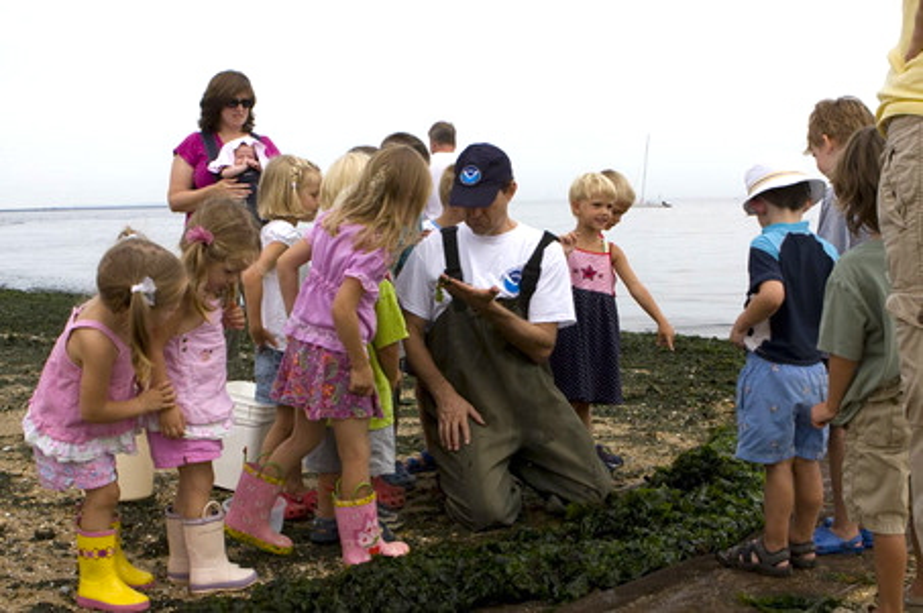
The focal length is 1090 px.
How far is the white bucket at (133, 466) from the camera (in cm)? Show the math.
Edges: (138, 433), (144, 499)
True span ≈ 31.2 cm
Apparent span = √((144 - 138)² + (499 - 433)²) = 66 px
Depth = focal length · true span / apparent span = 1090 · 31.2 / 66 = 515.3 cm
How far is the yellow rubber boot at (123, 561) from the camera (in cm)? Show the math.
Edges: (112, 523), (150, 585)
True span ≈ 27.8 cm
Apparent span = √((150 - 112)² + (585 - 523)²) = 73 px
Depth = focal length · true span / apparent span = 1090 · 27.8 / 73 = 415.1 cm
